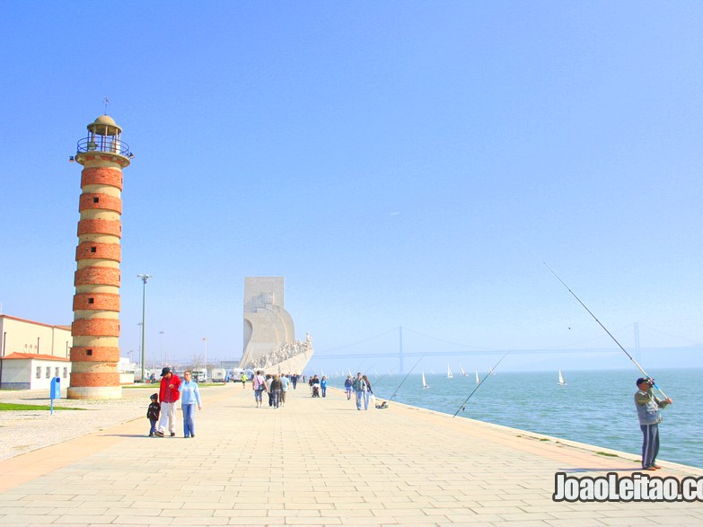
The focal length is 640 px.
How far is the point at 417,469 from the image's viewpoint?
10.3m

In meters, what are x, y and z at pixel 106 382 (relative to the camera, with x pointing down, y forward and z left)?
(6.45, 35.27, 13.32)

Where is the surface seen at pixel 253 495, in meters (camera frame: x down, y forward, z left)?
(2.92, 8.13, 1.23)

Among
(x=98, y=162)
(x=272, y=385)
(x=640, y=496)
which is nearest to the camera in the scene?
(x=640, y=496)

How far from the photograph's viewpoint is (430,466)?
34.8 ft

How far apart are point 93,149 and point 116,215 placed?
3905mm

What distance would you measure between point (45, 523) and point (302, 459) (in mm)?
5429

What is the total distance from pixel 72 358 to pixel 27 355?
1602 cm

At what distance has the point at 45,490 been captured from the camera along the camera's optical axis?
326 inches

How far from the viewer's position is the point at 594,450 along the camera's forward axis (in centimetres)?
1289

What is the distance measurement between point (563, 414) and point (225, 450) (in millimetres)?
29155

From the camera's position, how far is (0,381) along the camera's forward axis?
4726 centimetres

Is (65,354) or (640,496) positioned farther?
(65,354)

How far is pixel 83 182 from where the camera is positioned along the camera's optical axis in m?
36.4

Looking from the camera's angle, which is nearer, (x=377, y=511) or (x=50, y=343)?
(x=377, y=511)

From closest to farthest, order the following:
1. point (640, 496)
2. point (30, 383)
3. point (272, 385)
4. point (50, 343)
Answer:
point (640, 496)
point (272, 385)
point (30, 383)
point (50, 343)

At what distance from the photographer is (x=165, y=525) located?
656 cm

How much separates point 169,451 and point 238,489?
4382 millimetres

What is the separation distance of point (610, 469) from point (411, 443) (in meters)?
4.93

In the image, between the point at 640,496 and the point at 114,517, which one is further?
the point at 640,496

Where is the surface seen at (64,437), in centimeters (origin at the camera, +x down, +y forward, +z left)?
(404, 1506, 666)

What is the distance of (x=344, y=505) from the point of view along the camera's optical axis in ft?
25.0

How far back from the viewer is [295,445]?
13.6m
